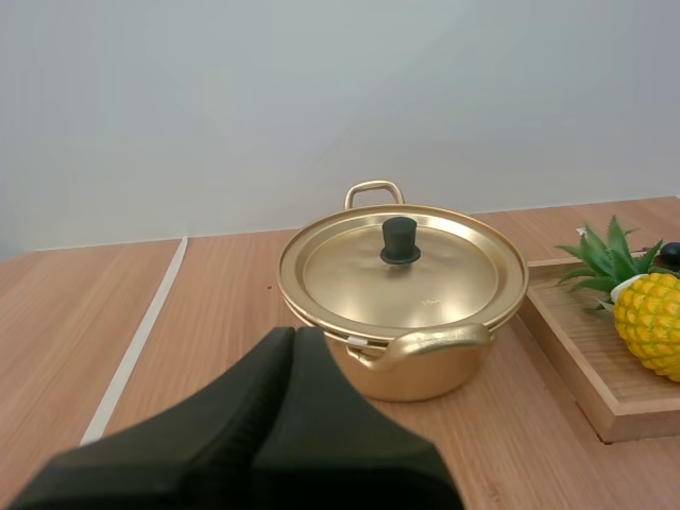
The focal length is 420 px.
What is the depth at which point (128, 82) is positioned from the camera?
1.318 feet

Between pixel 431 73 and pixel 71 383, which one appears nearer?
pixel 71 383

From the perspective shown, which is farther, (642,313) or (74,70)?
(74,70)

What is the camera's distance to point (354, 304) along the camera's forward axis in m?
0.256

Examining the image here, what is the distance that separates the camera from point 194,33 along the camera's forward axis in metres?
0.386

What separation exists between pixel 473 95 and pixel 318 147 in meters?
0.174

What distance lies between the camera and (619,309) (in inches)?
11.11

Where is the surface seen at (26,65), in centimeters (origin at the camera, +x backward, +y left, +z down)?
(-38.7, 30.3, -17.8)

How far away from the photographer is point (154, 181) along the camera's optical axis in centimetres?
45.7

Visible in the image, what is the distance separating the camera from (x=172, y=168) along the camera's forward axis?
1.480 ft

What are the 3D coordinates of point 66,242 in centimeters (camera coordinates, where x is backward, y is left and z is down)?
(-48.5, 33.3, -1.3)

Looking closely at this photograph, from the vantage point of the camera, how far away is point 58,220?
0.470 m

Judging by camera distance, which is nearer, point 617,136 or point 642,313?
point 642,313

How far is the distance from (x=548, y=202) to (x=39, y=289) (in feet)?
1.902

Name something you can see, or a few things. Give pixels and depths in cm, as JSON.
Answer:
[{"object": "gold pot", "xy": [415, 351], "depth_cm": 19.9}, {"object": "yellow pineapple", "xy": [650, 318], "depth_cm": 25.6}, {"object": "black knob", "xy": [400, 241], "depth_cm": 27.6}]

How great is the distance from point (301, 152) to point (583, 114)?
31.8cm

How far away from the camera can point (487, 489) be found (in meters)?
0.224

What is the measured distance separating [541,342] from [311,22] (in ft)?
1.140
